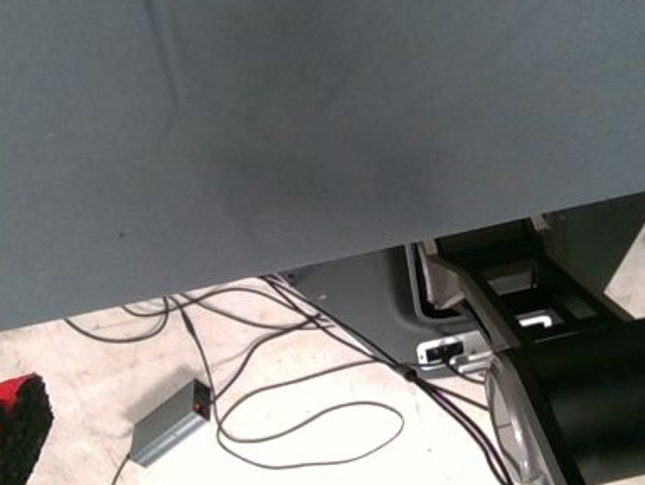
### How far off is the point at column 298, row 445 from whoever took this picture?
1.64 m

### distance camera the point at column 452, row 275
0.85 m

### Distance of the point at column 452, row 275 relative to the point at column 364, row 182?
0.63 m

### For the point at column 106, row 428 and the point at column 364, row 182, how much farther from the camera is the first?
1.32 m

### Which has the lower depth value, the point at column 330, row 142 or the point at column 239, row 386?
the point at column 330, row 142

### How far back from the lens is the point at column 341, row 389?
1.56 m

